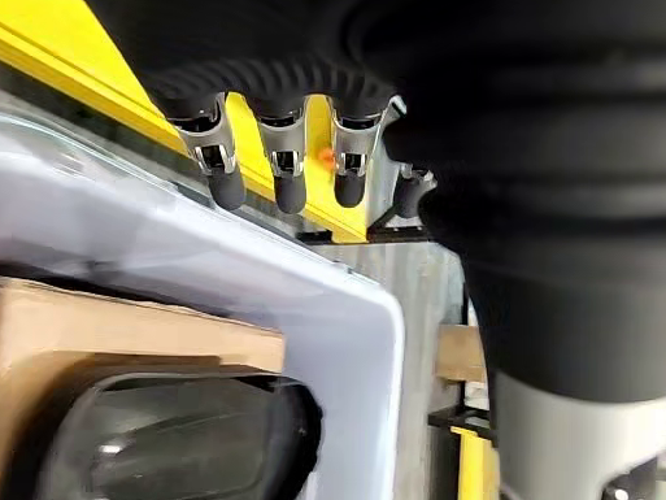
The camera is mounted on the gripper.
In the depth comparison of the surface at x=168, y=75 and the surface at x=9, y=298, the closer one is the surface at x=168, y=75.
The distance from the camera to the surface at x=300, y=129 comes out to 16 cm.
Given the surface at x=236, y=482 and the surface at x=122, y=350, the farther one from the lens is the surface at x=236, y=482.
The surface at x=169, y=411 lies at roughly 29 cm from the camera.
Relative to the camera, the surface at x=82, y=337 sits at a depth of 25 cm.
